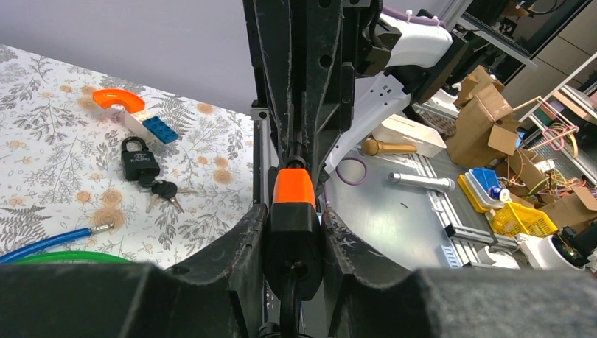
est. distance the blue brick @ [160, 129] to the surface at [544, 78]: 5.19 m
z offset the surface at [495, 142] from the surface at [37, 62]: 2.24 m
depth at the blue brick @ [160, 129]: 0.60 m
distance camera to the surface at [88, 194]: 0.50 m
the surface at [547, 175] ↔ the surface at [577, 44] distance: 2.30 m
the surface at [544, 78] depth: 4.21 m
nearer the camera, the surface at [577, 44] or the surface at [248, 157]: The surface at [248, 157]
distance from camera to the surface at [547, 175]: 2.99 m
